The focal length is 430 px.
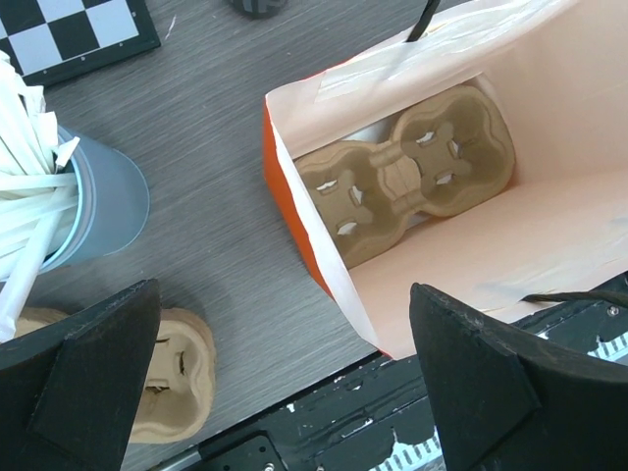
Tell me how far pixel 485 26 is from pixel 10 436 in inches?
8.89

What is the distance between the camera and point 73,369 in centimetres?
8.6

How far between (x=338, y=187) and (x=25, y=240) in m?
0.265

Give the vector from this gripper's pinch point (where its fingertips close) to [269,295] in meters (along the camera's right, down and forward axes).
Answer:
(-0.034, 0.041, 0.272)

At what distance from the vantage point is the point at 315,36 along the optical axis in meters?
0.414

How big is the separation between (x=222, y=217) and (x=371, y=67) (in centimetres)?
26.4

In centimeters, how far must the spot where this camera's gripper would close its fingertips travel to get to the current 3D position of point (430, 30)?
11.4

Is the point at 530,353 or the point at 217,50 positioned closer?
the point at 530,353

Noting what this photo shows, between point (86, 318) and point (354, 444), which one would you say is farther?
point (354, 444)

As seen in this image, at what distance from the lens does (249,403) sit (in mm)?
424

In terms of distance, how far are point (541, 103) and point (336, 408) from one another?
13.09 inches

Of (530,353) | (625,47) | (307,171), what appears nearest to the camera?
(530,353)

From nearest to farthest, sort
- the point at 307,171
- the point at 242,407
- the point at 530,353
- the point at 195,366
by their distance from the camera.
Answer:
the point at 530,353, the point at 195,366, the point at 307,171, the point at 242,407

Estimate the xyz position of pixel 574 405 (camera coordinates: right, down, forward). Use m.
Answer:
(0.039, 0.026, 0.066)

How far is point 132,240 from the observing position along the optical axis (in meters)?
0.400

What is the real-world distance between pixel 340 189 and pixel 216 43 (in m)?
0.184

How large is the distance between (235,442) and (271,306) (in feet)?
0.470

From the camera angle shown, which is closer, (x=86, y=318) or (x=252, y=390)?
(x=86, y=318)

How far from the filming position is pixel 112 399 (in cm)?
10.6

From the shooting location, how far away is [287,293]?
0.423 metres

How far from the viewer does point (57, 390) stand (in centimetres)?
8.0

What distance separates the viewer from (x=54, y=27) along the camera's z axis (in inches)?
14.26

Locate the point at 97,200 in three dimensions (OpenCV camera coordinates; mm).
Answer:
(-141, -23, 268)

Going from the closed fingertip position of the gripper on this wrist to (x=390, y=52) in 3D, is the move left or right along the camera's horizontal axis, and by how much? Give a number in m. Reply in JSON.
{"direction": "right", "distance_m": 0.041}

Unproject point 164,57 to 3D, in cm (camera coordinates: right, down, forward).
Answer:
(-14.3, -16.9, 39.6)

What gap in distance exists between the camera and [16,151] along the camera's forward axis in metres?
0.259

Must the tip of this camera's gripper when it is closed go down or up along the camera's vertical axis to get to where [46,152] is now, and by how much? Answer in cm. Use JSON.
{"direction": "up", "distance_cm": 7.3}
